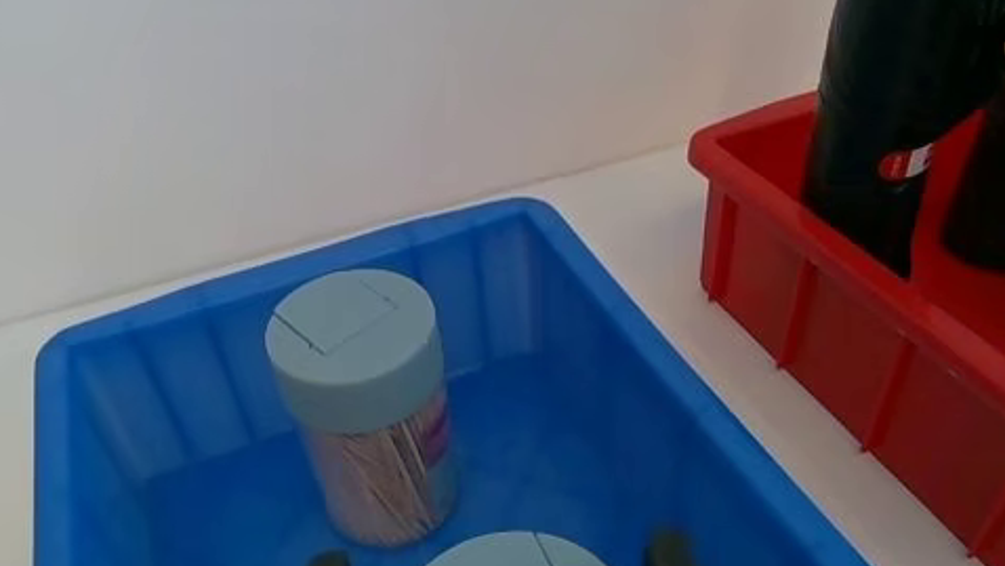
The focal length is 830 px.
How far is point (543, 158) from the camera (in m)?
0.433
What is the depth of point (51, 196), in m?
0.348
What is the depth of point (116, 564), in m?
0.224
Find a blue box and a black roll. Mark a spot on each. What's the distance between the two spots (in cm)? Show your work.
Blue box: at (181, 522), depth ≈ 27.9 cm
Black roll: at (926, 15), depth ≈ 22.8 cm
Difference across the image ≈ 27.1 cm
Depth difference = 27.9 − 22.8 = 5.1 cm
Straight-line distance = √(difference across the image² + depth difference²) = √(27.1² + 5.1²) = 27.6 cm
